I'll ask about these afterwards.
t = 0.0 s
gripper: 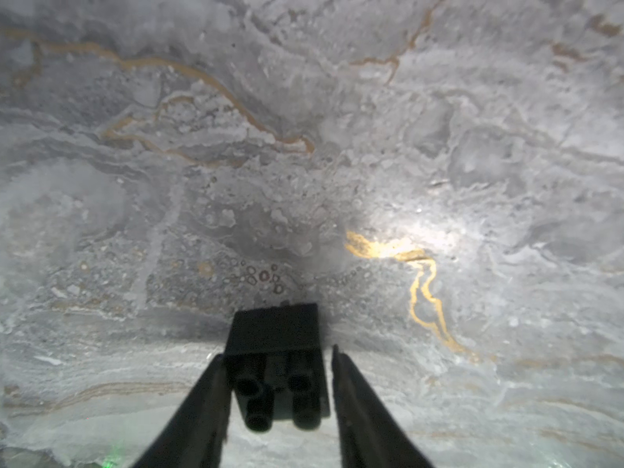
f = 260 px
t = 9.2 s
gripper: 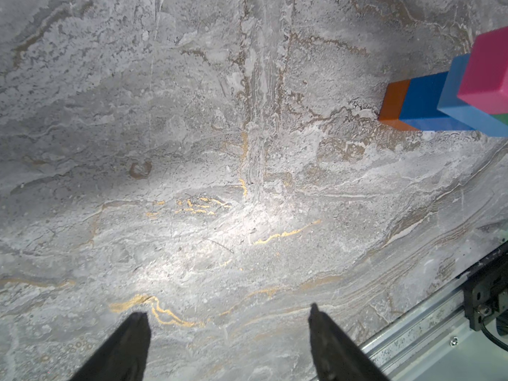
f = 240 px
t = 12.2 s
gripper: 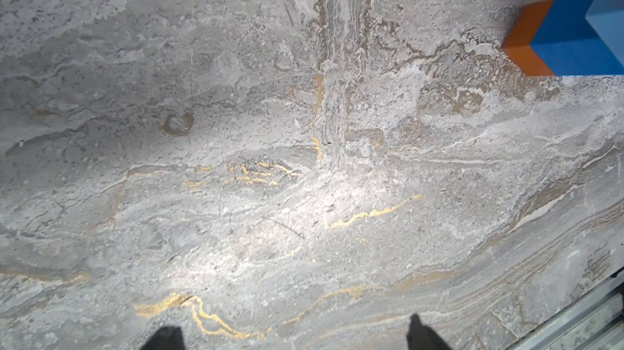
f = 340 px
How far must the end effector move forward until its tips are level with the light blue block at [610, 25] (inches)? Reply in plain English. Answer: Counting only the direction the gripper points, the light blue block at [610, 25] is ahead of the jaw tips by 4.0 inches.
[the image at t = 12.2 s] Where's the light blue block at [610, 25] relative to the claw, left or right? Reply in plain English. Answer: Compared with the jaws, the light blue block at [610, 25] is off to the right.
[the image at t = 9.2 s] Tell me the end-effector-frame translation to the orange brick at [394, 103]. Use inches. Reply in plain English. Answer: The hand-frame displacement from the fingertips to the orange brick at [394, 103] is 5.4 inches to the right, 2.2 inches up and 5.8 inches forward.
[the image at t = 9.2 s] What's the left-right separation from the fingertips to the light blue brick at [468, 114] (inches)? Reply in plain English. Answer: The left/right gap between the gripper fingers and the light blue brick at [468, 114] measures 5.8 inches to the right.
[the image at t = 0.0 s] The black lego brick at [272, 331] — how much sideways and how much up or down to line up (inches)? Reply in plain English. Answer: To aim the arm at the black lego brick at [272, 331], jog it 0.1 inches to the left and 0.7 inches up.
